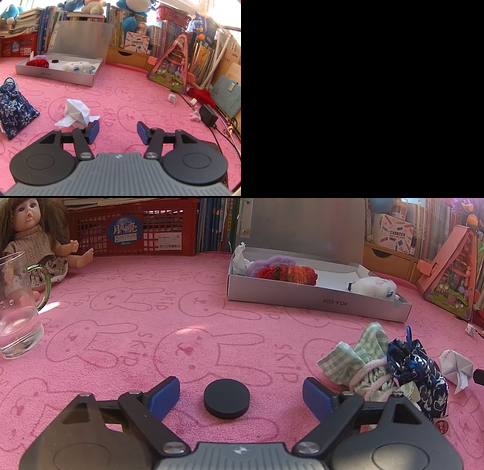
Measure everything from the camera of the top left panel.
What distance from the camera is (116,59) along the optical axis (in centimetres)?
54.0

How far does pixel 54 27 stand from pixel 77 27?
137 millimetres

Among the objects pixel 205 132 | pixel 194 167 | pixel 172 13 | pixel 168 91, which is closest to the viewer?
pixel 194 167

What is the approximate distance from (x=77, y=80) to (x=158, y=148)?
0.279m

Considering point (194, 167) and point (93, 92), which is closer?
point (194, 167)

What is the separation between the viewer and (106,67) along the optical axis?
503 millimetres

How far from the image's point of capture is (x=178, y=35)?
1.137 feet

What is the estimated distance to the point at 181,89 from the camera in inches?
16.71

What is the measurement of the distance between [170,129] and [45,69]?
36.2 cm

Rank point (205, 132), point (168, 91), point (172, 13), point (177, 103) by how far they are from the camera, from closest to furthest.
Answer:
1. point (205, 132)
2. point (177, 103)
3. point (168, 91)
4. point (172, 13)

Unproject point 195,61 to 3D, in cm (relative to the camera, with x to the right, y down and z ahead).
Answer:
(43.2, -19.7, 51.4)

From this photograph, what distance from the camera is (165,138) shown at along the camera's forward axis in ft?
0.275

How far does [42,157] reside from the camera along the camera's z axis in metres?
0.045

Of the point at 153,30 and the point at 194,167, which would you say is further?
the point at 153,30

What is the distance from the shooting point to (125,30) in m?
0.510

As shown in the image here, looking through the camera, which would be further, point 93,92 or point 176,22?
point 176,22

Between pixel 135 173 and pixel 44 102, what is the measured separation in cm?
23.0

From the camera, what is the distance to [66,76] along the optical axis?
283 millimetres

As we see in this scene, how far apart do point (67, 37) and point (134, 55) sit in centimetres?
35.5

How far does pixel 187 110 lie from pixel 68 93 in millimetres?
357

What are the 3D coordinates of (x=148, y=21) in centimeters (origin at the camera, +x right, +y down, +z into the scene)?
(16.3, -42.5, 52.1)

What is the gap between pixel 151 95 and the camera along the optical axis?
34.6cm

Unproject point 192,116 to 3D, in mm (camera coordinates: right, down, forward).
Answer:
(210, 57, 270)
